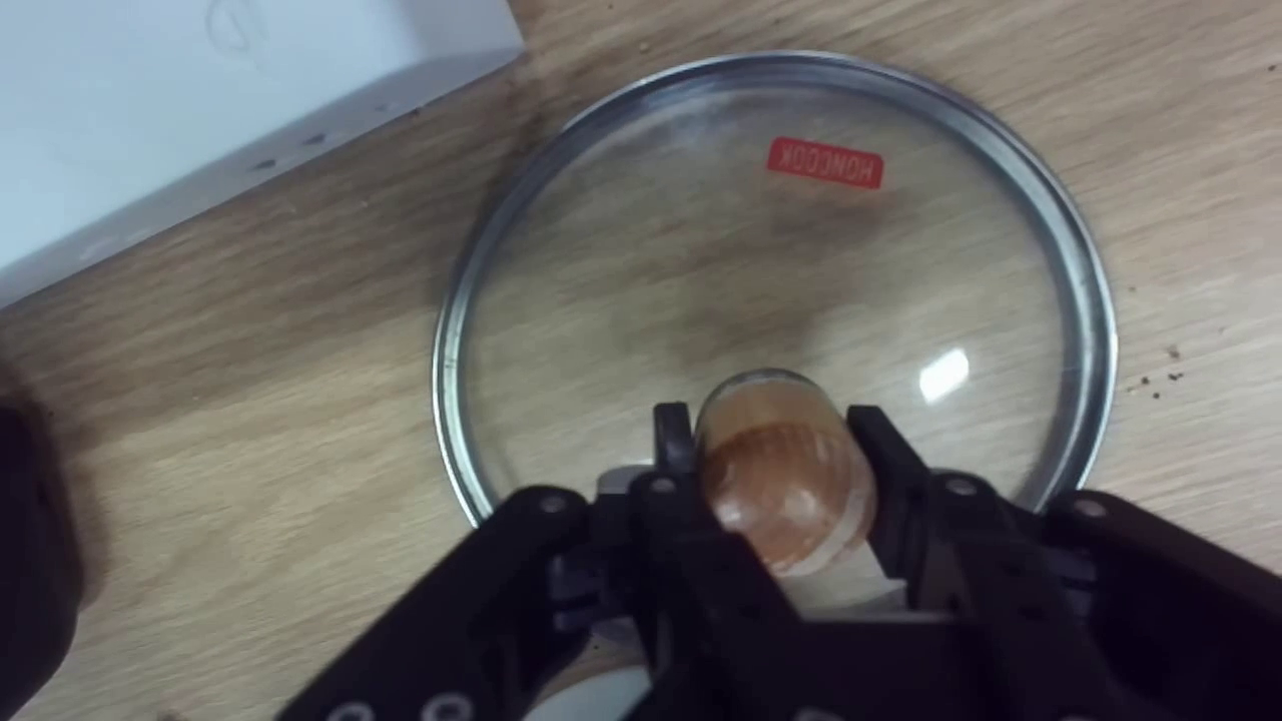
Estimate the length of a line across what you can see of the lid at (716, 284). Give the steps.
Physical size ≈ 16.4 cm
Edges: (451, 292), (1100, 274)
Size in pixels = √((1100 − 451)² + (292 − 274)²) = 649 px
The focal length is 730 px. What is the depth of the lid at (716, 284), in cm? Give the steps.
Depth = focal length × physical size ÷ size in pixels = 730 × 16.4 ÷ 649 = 18.4 cm
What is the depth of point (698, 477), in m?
0.14
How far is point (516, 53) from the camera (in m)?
0.17
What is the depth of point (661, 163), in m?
0.19
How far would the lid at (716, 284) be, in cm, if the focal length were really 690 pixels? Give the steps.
Depth = focal length × physical size ÷ size in pixels = 690 × 16.4 ÷ 649 = 17.4 cm
